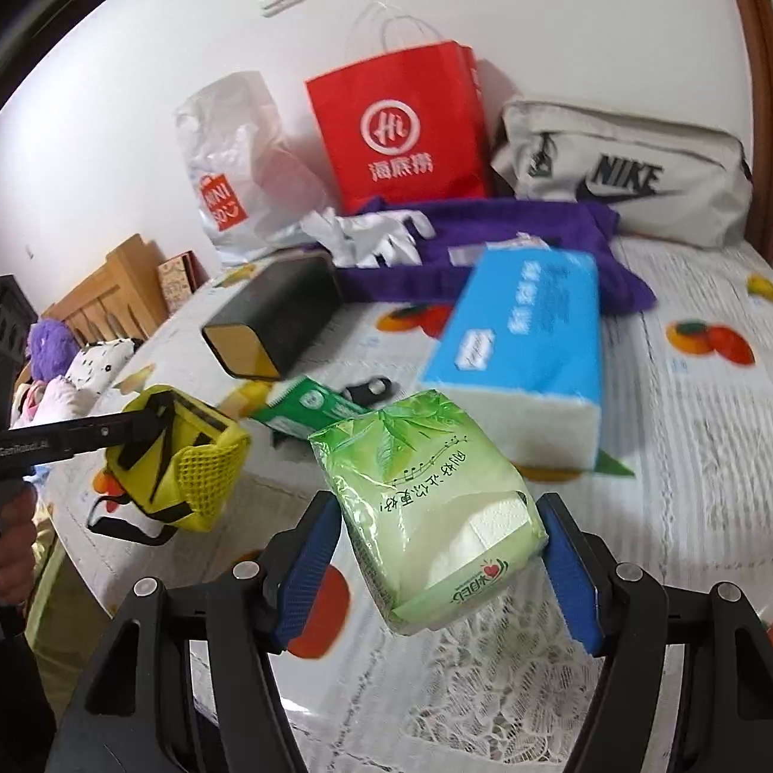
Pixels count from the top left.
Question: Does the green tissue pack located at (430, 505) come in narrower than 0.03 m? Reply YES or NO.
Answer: NO

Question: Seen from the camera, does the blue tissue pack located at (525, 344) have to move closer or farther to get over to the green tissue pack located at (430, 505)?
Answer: closer

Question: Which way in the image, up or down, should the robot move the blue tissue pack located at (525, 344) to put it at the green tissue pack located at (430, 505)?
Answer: down

